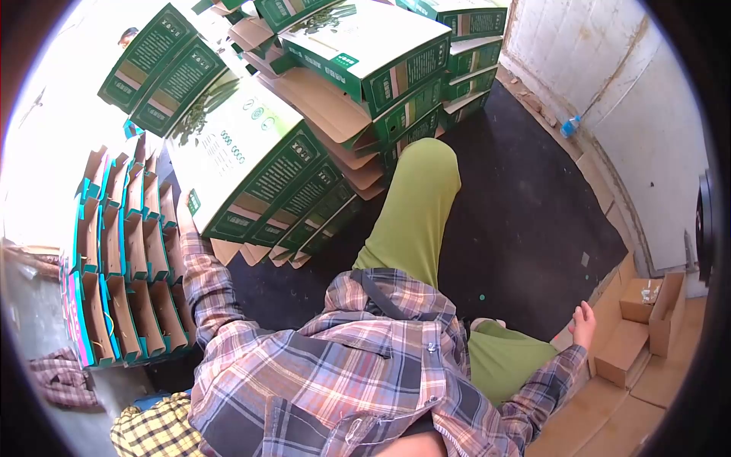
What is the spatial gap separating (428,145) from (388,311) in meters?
0.310

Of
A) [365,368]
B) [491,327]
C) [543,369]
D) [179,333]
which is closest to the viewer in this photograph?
[365,368]

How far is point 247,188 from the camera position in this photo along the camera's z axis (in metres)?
0.362

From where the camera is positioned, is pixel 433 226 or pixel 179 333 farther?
pixel 179 333

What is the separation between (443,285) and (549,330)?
53.8 centimetres

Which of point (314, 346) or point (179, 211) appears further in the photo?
point (179, 211)

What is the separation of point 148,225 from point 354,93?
1239 mm

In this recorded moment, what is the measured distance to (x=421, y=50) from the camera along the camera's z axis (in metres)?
0.359

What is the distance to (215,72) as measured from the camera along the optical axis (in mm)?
414

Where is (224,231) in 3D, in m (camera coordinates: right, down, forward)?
(-0.254, 0.007, 0.390)

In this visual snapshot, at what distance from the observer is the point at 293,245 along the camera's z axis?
0.682 meters

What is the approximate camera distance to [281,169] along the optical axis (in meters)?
0.394

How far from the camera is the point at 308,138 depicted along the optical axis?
0.383m

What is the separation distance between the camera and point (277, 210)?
19.19 inches

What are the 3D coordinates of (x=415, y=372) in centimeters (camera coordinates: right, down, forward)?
(5.9, 15.3, 20.7)

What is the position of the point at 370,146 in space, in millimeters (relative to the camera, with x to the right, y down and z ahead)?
(28, -201, 557)

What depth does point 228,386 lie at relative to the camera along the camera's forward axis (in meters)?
0.140

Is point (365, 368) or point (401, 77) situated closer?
point (365, 368)

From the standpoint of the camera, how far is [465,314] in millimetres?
725

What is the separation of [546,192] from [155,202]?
1973 millimetres

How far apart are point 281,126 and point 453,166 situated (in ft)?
1.058

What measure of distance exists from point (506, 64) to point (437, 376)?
4.862ft

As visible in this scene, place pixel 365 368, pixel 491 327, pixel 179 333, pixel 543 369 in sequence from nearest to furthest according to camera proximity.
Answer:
pixel 365 368, pixel 543 369, pixel 491 327, pixel 179 333
